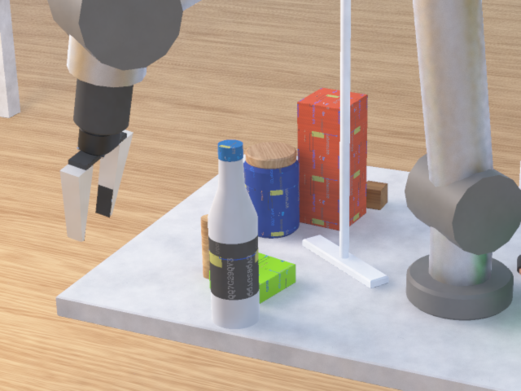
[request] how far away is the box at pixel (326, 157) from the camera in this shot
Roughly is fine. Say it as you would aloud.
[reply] one hundred seventy-five centimetres
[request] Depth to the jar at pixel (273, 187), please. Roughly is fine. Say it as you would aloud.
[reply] one hundred seventy-three centimetres
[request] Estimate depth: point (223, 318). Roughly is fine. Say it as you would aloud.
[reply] one hundred fifty-two centimetres
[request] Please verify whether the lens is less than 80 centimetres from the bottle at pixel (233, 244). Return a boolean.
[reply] false
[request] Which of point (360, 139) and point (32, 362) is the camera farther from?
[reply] point (32, 362)
